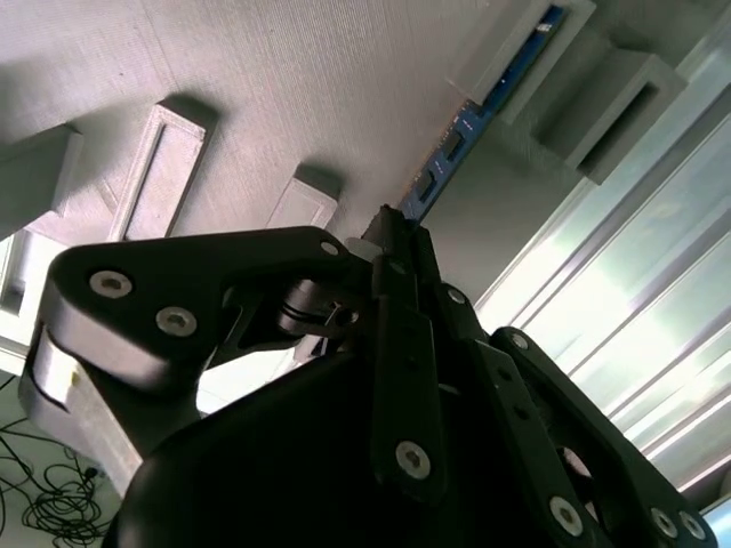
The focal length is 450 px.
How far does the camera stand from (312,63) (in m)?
0.142

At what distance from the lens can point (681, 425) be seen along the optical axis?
0.779ft

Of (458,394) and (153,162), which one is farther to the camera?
(153,162)

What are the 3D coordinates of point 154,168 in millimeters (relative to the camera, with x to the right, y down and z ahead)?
(-69, -34, 149)

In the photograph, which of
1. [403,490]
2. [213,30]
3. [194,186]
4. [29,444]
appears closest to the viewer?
[403,490]

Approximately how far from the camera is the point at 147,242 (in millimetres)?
89

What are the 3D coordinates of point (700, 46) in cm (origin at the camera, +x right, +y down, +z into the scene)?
(10.8, -7.2, 14.3)

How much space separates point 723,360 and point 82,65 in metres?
0.292

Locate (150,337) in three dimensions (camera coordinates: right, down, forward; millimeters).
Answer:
(-33, 10, 70)

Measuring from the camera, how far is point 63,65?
5.59 inches

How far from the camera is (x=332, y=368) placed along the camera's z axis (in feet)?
0.282

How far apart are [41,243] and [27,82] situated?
6.6cm

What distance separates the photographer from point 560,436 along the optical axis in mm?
98

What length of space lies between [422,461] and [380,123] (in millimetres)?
115

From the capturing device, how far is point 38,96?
147 mm

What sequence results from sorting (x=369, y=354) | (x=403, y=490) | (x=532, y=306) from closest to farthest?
1. (x=403, y=490)
2. (x=369, y=354)
3. (x=532, y=306)

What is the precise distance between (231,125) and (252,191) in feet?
0.078

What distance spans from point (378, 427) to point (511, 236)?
0.124 metres

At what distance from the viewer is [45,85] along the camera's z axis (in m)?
0.145

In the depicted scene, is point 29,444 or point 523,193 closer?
point 523,193

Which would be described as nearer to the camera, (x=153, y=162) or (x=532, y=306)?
(x=153, y=162)

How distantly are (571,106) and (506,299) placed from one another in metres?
0.083

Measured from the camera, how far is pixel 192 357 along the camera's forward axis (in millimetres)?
71
